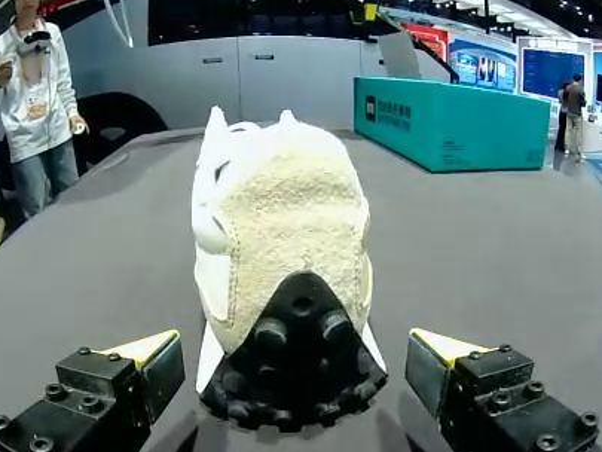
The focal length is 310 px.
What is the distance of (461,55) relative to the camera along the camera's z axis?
4.219 meters

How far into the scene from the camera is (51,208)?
36.7cm

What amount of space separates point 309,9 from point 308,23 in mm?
134

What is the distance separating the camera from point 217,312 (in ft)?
0.342

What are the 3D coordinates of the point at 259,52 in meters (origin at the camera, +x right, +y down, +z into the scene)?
(-0.334, -1.408, 2.275)

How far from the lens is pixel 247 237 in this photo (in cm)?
9.4

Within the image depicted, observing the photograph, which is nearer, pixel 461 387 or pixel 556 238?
pixel 461 387

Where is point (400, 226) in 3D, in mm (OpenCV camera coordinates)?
(97, 1, 298)

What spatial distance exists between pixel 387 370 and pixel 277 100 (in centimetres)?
256.9

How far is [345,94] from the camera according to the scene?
8.401 ft

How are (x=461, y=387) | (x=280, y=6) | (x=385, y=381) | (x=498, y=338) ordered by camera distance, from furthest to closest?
(x=280, y=6) > (x=498, y=338) > (x=385, y=381) > (x=461, y=387)

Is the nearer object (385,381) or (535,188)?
(385,381)

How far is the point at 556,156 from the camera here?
3.381 m

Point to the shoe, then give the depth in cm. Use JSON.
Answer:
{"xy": [281, 237], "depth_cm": 9.3}

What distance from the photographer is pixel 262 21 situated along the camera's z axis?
223.3 centimetres

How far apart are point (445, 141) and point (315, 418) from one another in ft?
1.426

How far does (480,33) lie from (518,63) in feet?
3.362

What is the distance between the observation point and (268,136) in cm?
9.2
